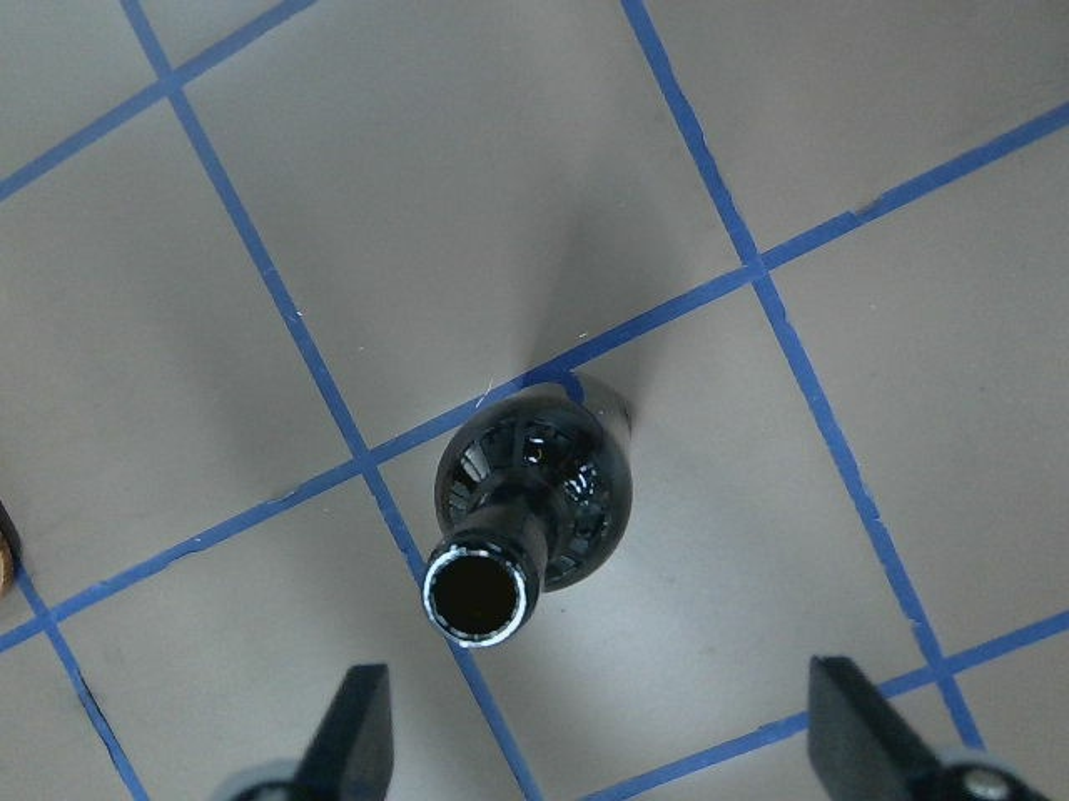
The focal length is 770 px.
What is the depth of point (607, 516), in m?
0.268
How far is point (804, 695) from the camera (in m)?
0.426
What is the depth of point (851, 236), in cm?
39.2
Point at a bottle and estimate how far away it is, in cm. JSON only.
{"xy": [531, 538], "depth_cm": 20.1}
